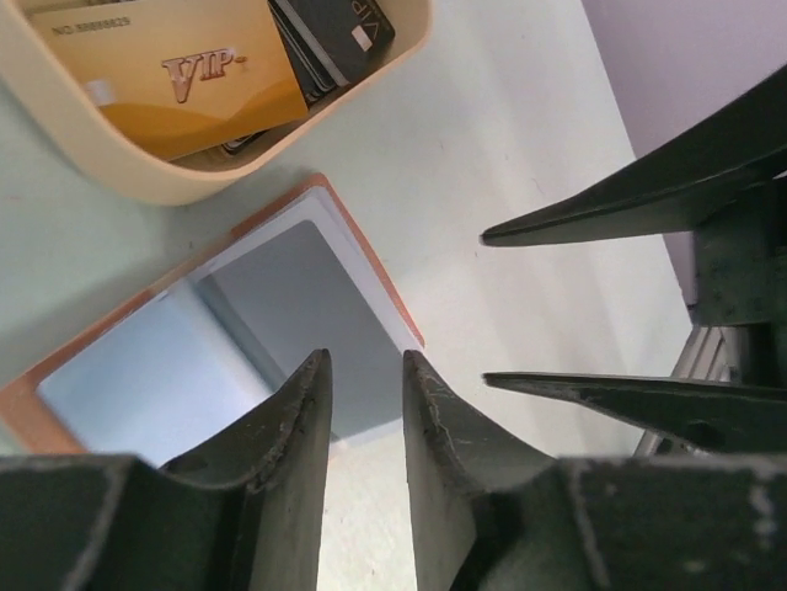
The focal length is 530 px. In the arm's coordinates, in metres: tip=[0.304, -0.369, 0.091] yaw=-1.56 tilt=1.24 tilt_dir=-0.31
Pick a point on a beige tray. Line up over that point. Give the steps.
Beige tray: pixel (94, 160)
Going straight down, the gripper lands at: (232, 378)
Error right in the picture ~ -0.062 m
Error up in the picture ~ 0.064 m
Picture right, in the arm's axes = (cos(yaw), sin(yaw)) = (cos(-1.56), sin(-1.56)) = (0.011, -1.000)
Picture up, in the arm's axes = (-sin(yaw), cos(yaw)) = (1.000, 0.011)
Move = error right * picture right + error up * picture up = -0.062 * (0.011, -1.000) + 0.064 * (1.000, 0.011) = (0.063, 0.063) m
Goal = tip + move = (0.304, -0.369) + (0.063, 0.063) = (0.367, -0.306) m
Distance to move = sqrt(0.063**2 + 0.063**2) = 0.089 m
Lined up to begin with (within 0.02 m)? 0.089 >= 0.02, so no
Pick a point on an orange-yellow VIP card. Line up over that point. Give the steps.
Orange-yellow VIP card: pixel (167, 74)
Going straight down, the gripper lands at: (232, 378)
Error right in the picture ~ -0.042 m
Error up in the picture ~ 0.105 m
Picture right, in the arm's axes = (cos(yaw), sin(yaw)) = (cos(-1.56), sin(-1.56)) = (0.011, -1.000)
Picture up, in the arm's axes = (-sin(yaw), cos(yaw)) = (1.000, 0.011)
Move = error right * picture right + error up * picture up = -0.042 * (0.011, -1.000) + 0.105 * (1.000, 0.011) = (0.105, 0.043) m
Goal = tip + move = (0.304, -0.369) + (0.105, 0.043) = (0.409, -0.326) m
Distance to move = sqrt(0.105**2 + 0.043**2) = 0.113 m
Lined up to begin with (within 0.02 m)? 0.113 >= 0.02, so no
